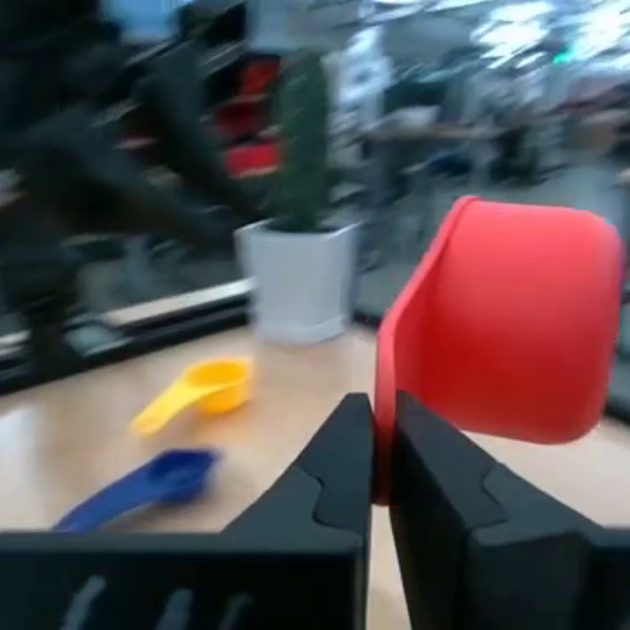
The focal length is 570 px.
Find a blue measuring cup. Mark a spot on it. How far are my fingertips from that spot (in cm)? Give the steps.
Where the fingertips would meet: pixel (368, 414), depth: about 10.9 cm
Blue measuring cup: pixel (168, 480), depth: about 43.3 cm
Ahead = object depth - fingertip depth = 43.3 - 10.9 = 32.4 cm
Right of the fingertips: about -12.2 cm
Down from the fingertips: about 10.6 cm
Total distance = sqrt(ahead^2 + right^2 + down^2) = sqrt(32.4^2 + (-12.2)^2 + 10.6^2) = 36.2 cm
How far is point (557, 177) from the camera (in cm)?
504.6
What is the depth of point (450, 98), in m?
5.11
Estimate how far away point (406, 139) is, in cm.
381.7
